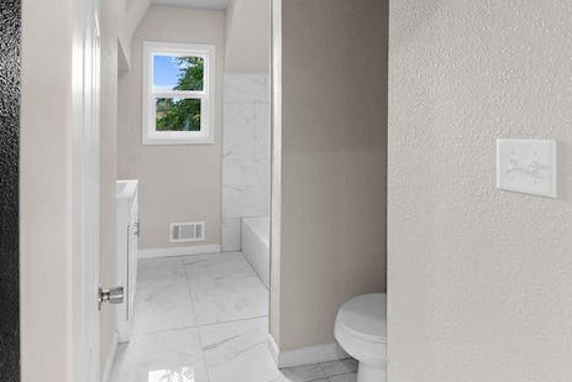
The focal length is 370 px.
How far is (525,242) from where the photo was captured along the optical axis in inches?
34.4

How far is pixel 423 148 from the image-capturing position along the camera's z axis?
43.7 inches

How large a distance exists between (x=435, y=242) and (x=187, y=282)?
2403mm

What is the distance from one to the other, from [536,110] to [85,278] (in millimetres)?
947

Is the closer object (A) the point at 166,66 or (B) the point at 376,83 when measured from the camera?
(B) the point at 376,83

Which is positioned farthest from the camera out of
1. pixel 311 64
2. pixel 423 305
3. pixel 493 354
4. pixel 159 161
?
pixel 159 161

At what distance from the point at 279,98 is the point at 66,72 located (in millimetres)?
1628

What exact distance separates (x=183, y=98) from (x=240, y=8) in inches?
41.8

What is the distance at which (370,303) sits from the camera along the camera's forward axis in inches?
77.3

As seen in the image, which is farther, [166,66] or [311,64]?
[166,66]

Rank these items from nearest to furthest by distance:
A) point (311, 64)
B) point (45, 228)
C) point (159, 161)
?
1. point (45, 228)
2. point (311, 64)
3. point (159, 161)

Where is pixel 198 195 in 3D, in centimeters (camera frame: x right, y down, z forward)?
(-91, 5, 369)

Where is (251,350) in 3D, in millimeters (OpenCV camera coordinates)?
(-211, 913, 2153)

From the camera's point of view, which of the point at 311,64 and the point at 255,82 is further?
the point at 255,82

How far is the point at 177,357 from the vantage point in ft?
6.68

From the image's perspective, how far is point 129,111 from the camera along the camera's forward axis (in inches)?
128

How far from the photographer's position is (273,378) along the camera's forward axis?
6.34ft

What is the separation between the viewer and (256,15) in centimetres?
314

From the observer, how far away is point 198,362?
6.58 ft

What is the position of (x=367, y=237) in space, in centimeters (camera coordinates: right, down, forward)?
(45, 26, 217)

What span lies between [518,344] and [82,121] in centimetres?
100

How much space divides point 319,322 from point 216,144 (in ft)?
7.21

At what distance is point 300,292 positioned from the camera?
2.03 m
